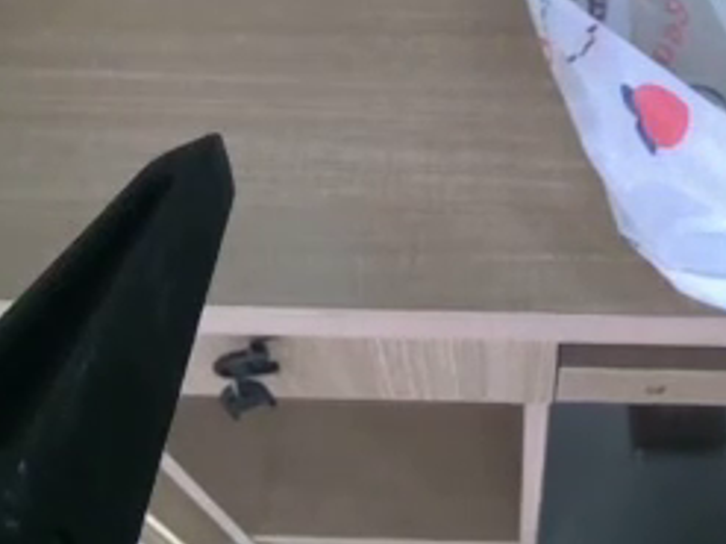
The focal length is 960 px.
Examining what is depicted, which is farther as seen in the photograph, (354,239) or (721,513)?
(721,513)

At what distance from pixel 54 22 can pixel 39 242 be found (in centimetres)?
13.5

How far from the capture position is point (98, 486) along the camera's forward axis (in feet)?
0.315

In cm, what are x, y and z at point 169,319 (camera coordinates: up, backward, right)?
(-0.5, -11.3, -2.1)

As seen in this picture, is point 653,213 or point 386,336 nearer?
point 653,213

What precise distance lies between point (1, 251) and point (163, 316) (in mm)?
378

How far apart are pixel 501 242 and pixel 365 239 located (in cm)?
6.1

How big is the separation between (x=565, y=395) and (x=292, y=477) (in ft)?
1.698

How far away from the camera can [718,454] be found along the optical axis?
107.0 cm

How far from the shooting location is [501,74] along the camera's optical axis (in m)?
0.481

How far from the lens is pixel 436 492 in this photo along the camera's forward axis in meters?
0.985

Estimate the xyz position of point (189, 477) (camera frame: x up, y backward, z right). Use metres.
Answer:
(-0.167, -0.833, -0.137)

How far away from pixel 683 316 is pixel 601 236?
52 mm

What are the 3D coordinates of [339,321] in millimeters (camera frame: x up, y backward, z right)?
(-22, -434, -8)

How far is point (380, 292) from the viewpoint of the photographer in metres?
0.428

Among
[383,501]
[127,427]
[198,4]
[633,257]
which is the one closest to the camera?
[127,427]

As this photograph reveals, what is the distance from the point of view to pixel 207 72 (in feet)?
1.646

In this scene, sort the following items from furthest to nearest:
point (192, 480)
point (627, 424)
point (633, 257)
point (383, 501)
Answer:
point (627, 424), point (383, 501), point (192, 480), point (633, 257)

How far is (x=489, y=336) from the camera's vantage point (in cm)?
43.1

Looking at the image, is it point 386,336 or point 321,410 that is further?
point 321,410

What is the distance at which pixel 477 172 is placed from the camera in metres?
0.453

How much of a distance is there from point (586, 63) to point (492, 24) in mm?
139

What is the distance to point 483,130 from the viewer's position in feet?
1.524
